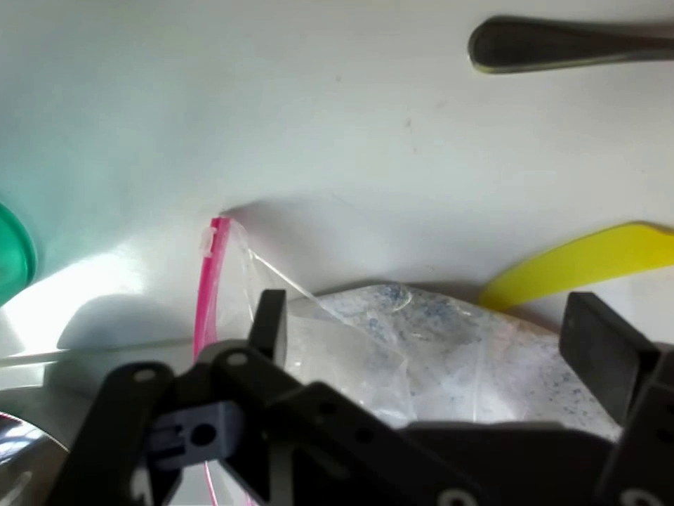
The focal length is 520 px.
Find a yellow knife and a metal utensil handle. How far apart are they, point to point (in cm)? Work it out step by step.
Yellow knife: pixel (616, 264), depth ≈ 22.4 cm
Metal utensil handle: pixel (574, 45), depth ≈ 19.2 cm
Gap in the image plane ≈ 8.9 cm
Depth gap = 22.4 - 19.2 = 3.2 cm
Total distance = sqrt(gap in the image plane^2 + depth gap^2) = sqrt(8.9^2 + 3.2^2) = 9.5 cm
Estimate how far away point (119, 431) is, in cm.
9.1
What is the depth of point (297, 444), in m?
0.088
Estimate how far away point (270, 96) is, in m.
0.226
